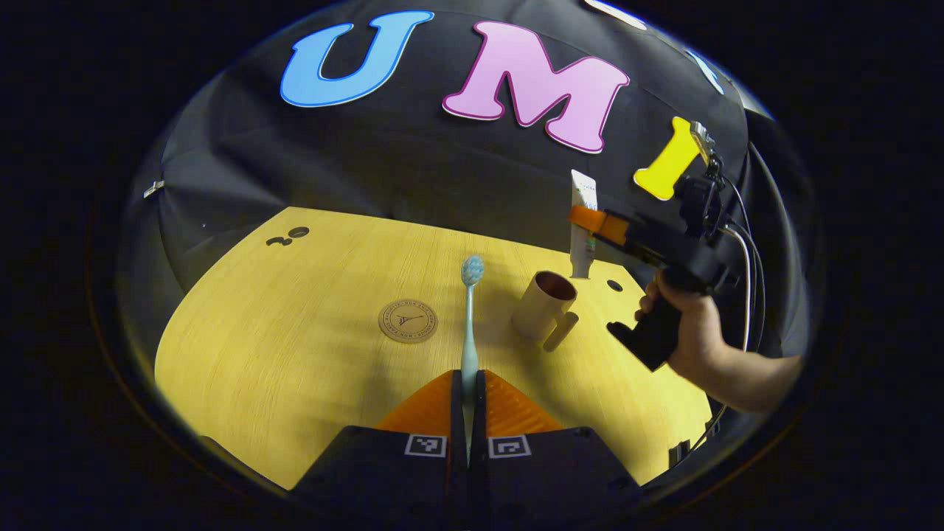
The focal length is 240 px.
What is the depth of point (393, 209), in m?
0.548
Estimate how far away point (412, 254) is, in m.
0.487
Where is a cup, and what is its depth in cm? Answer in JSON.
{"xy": [544, 305], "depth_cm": 32.2}
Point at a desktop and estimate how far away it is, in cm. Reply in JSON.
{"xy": [295, 332], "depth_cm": 25.6}
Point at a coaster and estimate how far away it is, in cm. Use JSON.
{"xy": [408, 321], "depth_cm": 33.8}
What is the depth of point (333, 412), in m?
0.186
